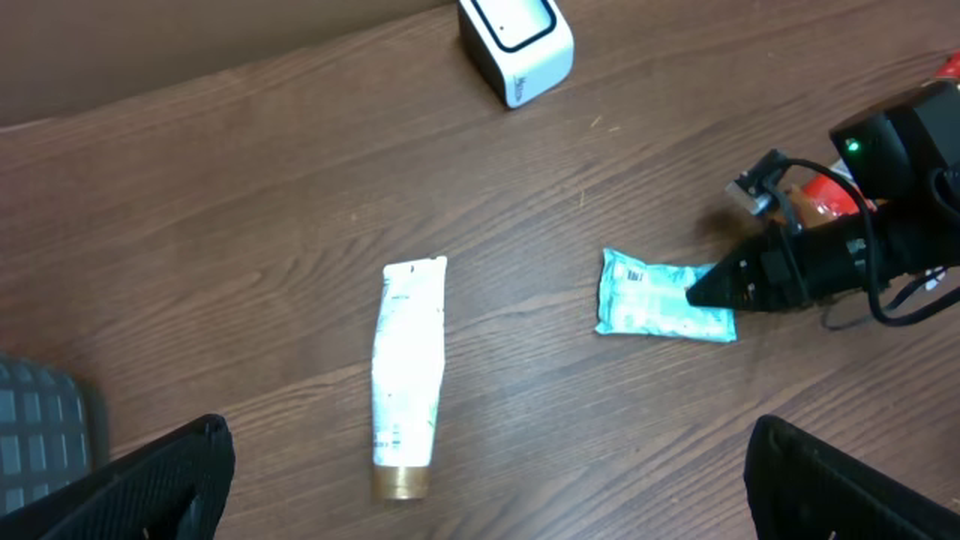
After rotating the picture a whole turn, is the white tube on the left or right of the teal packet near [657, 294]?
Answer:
left
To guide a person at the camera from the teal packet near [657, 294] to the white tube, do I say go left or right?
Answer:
left
